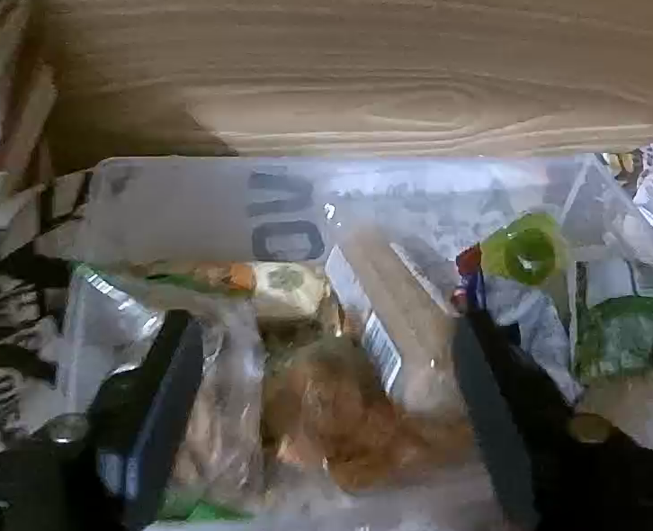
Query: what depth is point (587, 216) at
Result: 11.0 inches
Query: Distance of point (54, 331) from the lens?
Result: 9.2 inches
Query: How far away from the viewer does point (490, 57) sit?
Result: 12.0 inches
